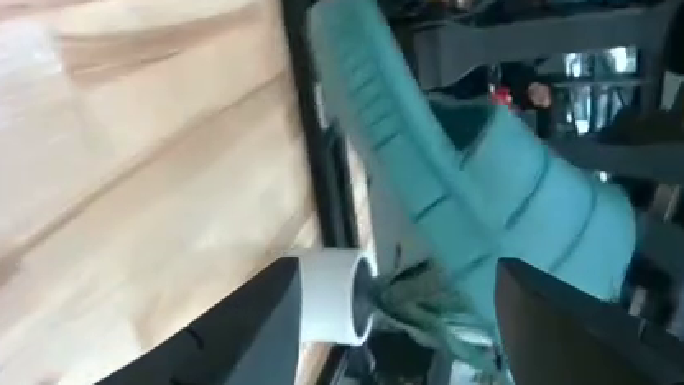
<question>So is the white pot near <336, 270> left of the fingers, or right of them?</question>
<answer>left</answer>
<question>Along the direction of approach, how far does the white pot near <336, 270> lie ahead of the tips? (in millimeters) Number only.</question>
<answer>367</answer>
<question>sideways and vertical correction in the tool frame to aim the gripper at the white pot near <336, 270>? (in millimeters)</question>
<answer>left 35; down 206</answer>
